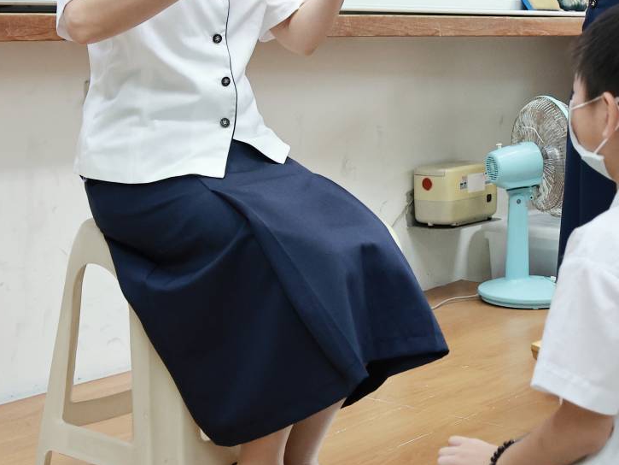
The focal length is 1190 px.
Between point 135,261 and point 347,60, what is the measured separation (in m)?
1.54

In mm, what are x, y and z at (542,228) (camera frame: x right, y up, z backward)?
(725, 12, -3682)

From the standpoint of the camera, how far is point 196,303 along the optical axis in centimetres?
170

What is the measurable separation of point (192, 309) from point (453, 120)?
204 cm

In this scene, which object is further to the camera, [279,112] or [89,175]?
[279,112]

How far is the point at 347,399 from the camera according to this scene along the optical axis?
178cm

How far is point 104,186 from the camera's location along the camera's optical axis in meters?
1.79

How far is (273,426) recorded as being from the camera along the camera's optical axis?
1.70 metres

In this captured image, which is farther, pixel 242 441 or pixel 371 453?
pixel 371 453

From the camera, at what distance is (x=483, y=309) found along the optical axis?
3302 millimetres

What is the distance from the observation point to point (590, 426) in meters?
1.27

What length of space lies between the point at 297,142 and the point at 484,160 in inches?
34.4

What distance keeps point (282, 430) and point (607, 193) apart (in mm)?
750

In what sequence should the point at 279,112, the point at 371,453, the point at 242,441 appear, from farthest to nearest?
the point at 279,112, the point at 371,453, the point at 242,441

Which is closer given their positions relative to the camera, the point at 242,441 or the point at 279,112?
the point at 242,441

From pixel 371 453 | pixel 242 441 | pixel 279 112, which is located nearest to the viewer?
pixel 242 441

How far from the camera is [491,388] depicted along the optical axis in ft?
8.37

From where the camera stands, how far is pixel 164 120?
1772mm

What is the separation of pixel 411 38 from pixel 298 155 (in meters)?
0.57

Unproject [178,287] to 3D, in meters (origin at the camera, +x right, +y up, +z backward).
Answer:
(-0.18, -0.08, -1.70)

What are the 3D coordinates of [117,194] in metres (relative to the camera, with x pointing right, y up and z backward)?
(-0.28, 0.06, -1.77)

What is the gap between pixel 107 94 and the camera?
70.5 inches

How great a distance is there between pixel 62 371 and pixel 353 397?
0.47m
